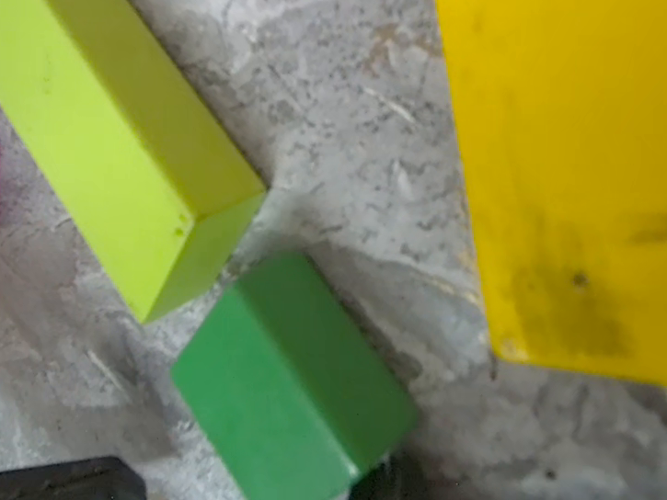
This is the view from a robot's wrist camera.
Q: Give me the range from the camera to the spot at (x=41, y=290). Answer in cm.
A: 17
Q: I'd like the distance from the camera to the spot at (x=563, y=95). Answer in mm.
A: 51
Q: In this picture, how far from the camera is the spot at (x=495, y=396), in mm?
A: 87
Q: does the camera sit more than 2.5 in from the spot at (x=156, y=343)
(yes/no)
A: Yes.
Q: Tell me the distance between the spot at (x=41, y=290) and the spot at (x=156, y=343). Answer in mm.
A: 49
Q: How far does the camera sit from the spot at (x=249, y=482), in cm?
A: 10
